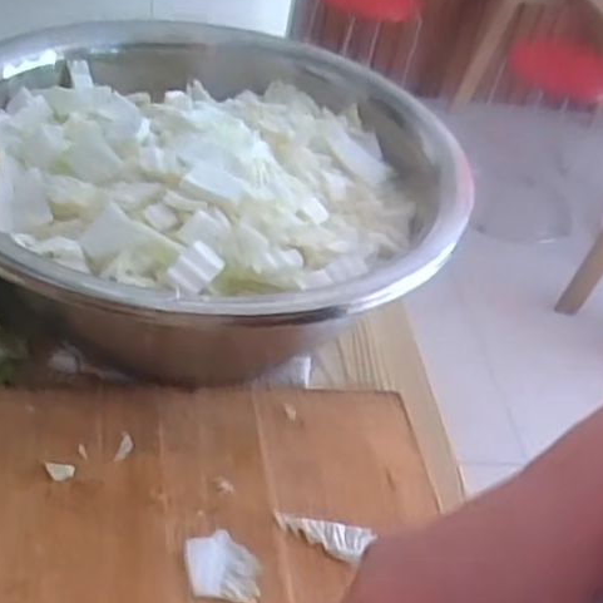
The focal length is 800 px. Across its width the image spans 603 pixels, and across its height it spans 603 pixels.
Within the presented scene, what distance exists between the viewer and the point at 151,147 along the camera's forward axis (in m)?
0.57

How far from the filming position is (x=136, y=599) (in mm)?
466

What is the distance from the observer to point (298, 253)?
552 mm

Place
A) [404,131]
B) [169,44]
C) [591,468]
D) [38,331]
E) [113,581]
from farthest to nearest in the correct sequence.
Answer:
1. [169,44]
2. [404,131]
3. [38,331]
4. [113,581]
5. [591,468]

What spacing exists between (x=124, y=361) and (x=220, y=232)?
122 mm

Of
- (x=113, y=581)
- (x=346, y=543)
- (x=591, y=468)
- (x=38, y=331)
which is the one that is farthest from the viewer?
(x=38, y=331)

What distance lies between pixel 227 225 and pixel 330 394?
17.1 centimetres

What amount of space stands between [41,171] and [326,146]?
0.787 ft

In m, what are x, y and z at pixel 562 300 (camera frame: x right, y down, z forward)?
(0.737, -0.005, 2.370)

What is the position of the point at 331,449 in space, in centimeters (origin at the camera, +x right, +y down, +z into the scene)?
(2.1, 10.8, 59.3)

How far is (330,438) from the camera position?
600 millimetres

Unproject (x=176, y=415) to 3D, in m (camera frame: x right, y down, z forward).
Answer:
(-0.092, 0.083, 0.576)

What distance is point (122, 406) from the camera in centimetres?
57.6

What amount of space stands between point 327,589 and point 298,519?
4.6 centimetres

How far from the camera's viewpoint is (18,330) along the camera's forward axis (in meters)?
0.60

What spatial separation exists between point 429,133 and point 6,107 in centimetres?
35.7

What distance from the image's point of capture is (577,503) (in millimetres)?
273

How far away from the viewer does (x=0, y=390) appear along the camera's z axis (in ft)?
1.82

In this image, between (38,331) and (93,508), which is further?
(38,331)

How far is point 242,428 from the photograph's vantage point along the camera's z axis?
22.81 inches

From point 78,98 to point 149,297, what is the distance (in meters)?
0.30

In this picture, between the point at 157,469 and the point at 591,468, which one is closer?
the point at 591,468

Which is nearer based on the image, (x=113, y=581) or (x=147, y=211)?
(x=113, y=581)
